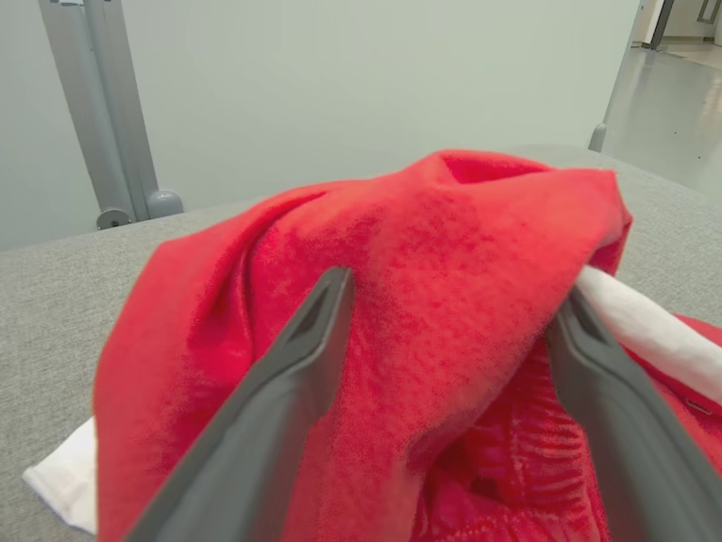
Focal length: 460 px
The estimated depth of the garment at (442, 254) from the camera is 92 millimeters.
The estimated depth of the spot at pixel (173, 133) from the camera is 611 millimeters.
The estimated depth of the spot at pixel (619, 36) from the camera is 876 millimeters.
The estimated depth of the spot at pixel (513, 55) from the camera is 785 millimeters.
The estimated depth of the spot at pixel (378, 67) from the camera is 685 millimeters.
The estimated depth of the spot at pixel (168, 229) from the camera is 341 millimeters.
